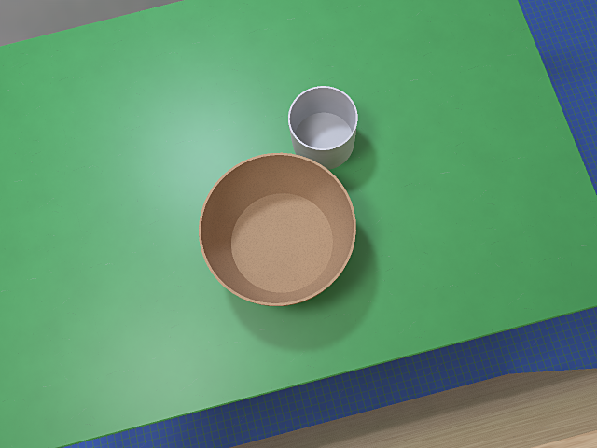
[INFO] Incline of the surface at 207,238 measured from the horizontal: 80°
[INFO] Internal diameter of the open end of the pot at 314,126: 0.108m
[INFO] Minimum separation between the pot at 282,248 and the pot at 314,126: 0.021m
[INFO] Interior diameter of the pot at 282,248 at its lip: 0.236m
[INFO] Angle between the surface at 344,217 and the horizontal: 74°
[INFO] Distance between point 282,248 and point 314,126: 0.230m
